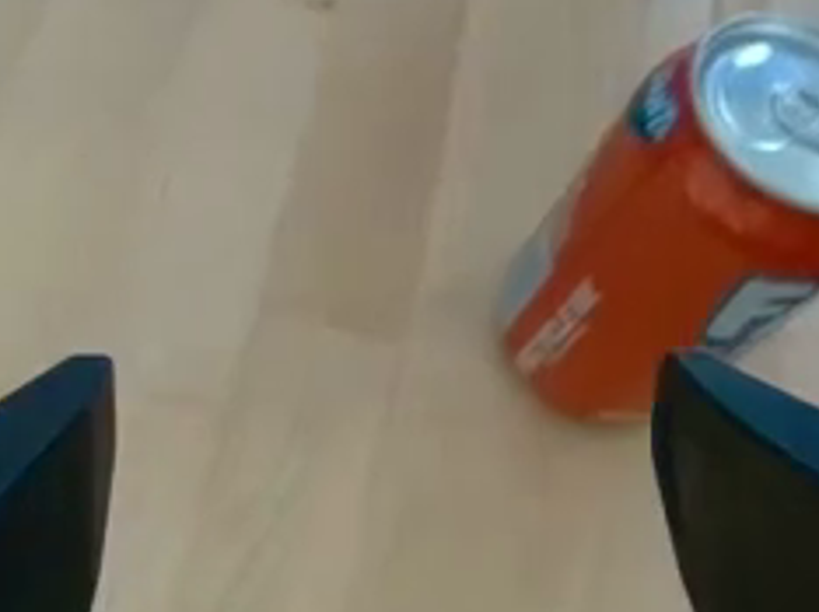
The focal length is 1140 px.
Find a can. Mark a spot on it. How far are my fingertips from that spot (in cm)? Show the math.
Where the fingertips would meet: at (374, 402), depth ≈ 11.0 cm
Can: at (729, 204), depth ≈ 24.8 cm
Ahead = object depth − fingertip depth = 24.8 − 11.0 = 13.8 cm
Right of the fingertips ≈ 9.1 cm
Down from the fingertips ≈ -1.9 cm
Total distance = √(ahead² + right² + down²) = √(13.8² + 9.1² + (-1.9)²) = 16.6 cm
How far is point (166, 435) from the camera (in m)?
0.317
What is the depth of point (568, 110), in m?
0.404
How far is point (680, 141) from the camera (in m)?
0.252
